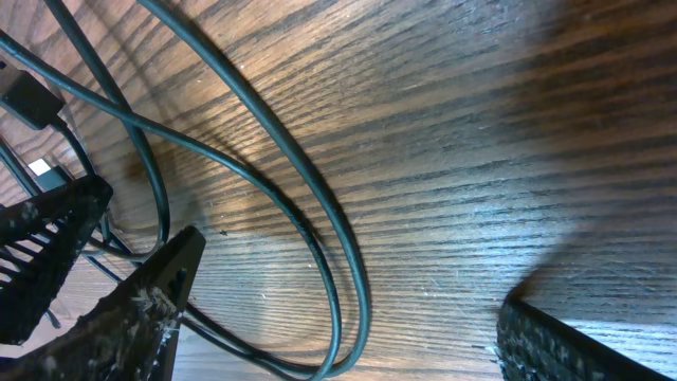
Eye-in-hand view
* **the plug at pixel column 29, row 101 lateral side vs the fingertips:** Left
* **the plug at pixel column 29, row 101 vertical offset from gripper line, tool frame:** 0.048 m up
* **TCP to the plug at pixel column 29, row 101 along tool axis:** 0.060 m
